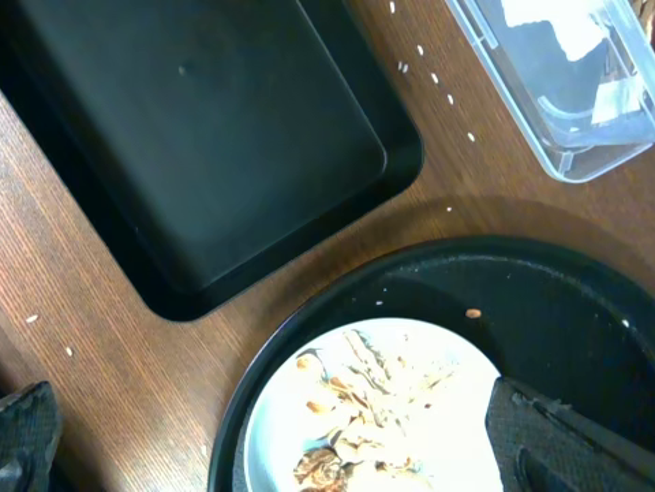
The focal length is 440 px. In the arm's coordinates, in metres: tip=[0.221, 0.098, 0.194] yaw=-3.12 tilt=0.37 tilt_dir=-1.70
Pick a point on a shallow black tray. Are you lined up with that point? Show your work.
Shallow black tray: at (208, 137)
Where the gripper would land: (257, 273)
Offset right in the image: about -0.032 m
Offset up in the image: about 0.087 m
Image right, in the arm's axes = (cos(yaw), sin(yaw)) = (cos(-3.12), sin(-3.12)) = (-1.000, -0.022)
Image up, in the arm's axes = (-sin(yaw), cos(yaw)) = (0.022, -1.000)
Move = offset right * image right + offset up * image up = -0.032 * (-1.000, -0.022) + 0.087 * (0.022, -1.000) = (0.034, -0.086) m
New position = tip + move = (0.221, 0.098) + (0.034, -0.086) = (0.255, 0.012) m
Length of the move = sqrt(0.034^2 + (-0.086)^2) = 0.092 m
Lined up (within 0.02 m)? 0.092 >= 0.02, so no
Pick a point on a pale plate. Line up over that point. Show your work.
Pale plate: at (438, 358)
Where the gripper would land: (257, 273)
Offset right in the image: about 0.123 m
Offset up in the image: about -0.060 m
Image right, in the arm's axes = (cos(yaw), sin(yaw)) = (cos(-3.12), sin(-3.12)) = (-1.000, -0.022)
Image up, in the arm's axes = (-sin(yaw), cos(yaw)) = (0.022, -1.000)
Move = offset right * image right + offset up * image up = 0.123 * (-1.000, -0.022) + (-0.060) * (0.022, -1.000) = (-0.124, 0.057) m
New position = tip + move = (0.221, 0.098) + (-0.124, 0.057) = (0.097, 0.155) m
Length of the move = sqrt((-0.124)^2 + 0.057^2) = 0.136 m
Lined up before moving (within 0.02 m)? 0.136 >= 0.02, so no
